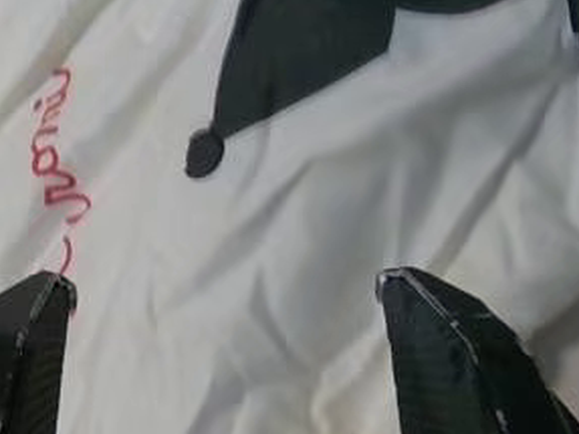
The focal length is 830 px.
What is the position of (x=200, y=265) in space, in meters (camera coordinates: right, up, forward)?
(-0.030, -0.017, 0.276)

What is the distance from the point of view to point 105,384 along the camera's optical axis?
302 millimetres

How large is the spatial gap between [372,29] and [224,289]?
93mm

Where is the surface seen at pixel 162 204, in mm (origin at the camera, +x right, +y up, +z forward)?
(-47, 4, 303)

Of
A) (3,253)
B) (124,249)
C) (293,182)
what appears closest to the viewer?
(293,182)

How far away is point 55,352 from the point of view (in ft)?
0.327

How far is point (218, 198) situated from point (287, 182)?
0.029m

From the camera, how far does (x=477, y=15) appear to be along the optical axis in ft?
0.808

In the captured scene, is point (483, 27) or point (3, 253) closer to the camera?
point (483, 27)

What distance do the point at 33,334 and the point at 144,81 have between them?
0.861 ft

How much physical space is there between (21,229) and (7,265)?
19 millimetres

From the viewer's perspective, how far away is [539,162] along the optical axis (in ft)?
0.766

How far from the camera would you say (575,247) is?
0.740ft

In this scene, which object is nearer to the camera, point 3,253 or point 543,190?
point 543,190

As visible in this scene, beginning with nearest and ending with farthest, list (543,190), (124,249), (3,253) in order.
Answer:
(543,190) < (124,249) < (3,253)

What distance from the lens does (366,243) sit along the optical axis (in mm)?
245

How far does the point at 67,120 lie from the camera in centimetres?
37.9

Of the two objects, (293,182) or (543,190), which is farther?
(293,182)

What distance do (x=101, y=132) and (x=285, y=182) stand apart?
4.90 inches

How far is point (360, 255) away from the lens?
24.6cm

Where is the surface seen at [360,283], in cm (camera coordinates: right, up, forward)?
(2.0, -2.0, 24.5)

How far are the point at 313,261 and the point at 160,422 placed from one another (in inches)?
3.06

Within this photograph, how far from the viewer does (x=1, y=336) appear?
0.084 meters
